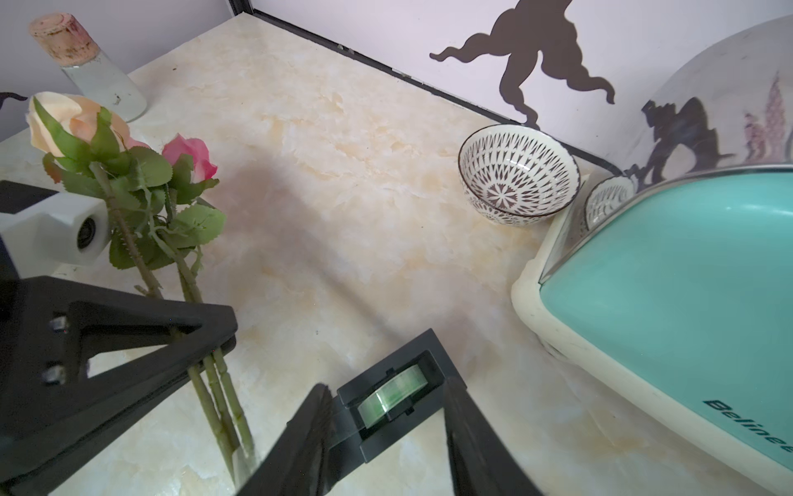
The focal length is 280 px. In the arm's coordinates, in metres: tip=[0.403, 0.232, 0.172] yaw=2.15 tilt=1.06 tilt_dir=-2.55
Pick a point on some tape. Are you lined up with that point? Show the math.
Tape: pixel (395, 393)
Spot straight below the gripper: (390, 417)
Gap right in the image: about 0.004 m
Gap up in the image: about 0.012 m
Image right, in the arm's axes = (cos(yaw), sin(yaw)) = (cos(2.15), sin(2.15)) = (-0.547, 0.837)
Image up, in the arm's axes = (-sin(yaw), cos(yaw)) = (-0.837, -0.547)
Move = gap right * image right + gap up * image up = 0.004 * (-0.547, 0.837) + 0.012 * (-0.837, -0.547) = (-0.012, -0.003) m
Target = tip + move = (0.403, 0.232) + (-0.012, -0.003) = (0.391, 0.229) m
Distance to move = sqrt((-0.012)^2 + (-0.003)^2) = 0.012 m
Lined up (within 0.02 m)? 0.012 < 0.02, so yes
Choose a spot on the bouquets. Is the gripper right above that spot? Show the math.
Bouquets: pixel (141, 184)
Spot straight below the gripper: (390, 417)
Gap right in the image: about -0.180 m
Gap up in the image: about 0.130 m
Image right, in the arm's axes = (cos(yaw), sin(yaw)) = (cos(2.15), sin(2.15)) = (-0.547, 0.837)
Image up, in the arm's axes = (-sin(yaw), cos(yaw)) = (-0.837, -0.547)
Move = gap right * image right + gap up * image up = -0.180 * (-0.547, 0.837) + 0.130 * (-0.837, -0.547) = (-0.010, -0.222) m
Target = tip + move = (0.403, 0.232) + (-0.010, -0.222) = (0.393, 0.010) m
Distance to move = sqrt((-0.010)^2 + (-0.222)^2) = 0.222 m
Lined up (within 0.02 m)? 0.222 >= 0.02, so no
